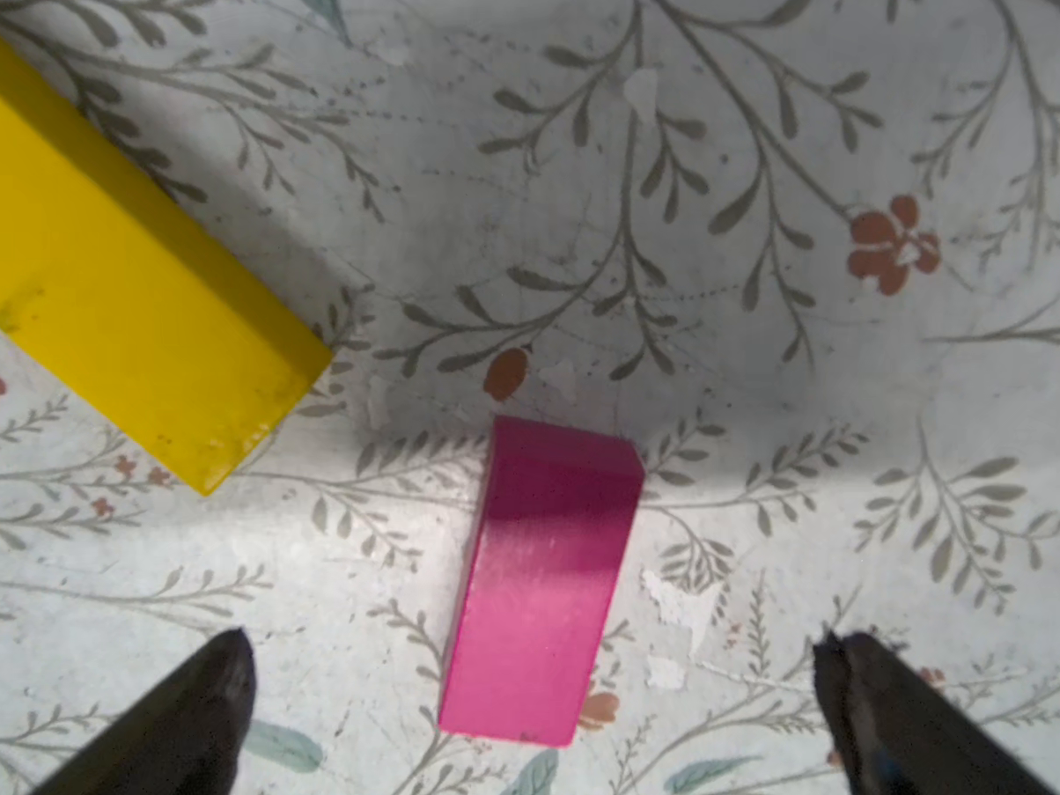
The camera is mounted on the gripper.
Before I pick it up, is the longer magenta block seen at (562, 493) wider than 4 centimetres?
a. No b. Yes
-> a
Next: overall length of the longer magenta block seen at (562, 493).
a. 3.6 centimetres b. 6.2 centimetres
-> b
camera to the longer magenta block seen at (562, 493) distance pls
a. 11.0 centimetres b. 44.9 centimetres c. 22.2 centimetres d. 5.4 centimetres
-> a
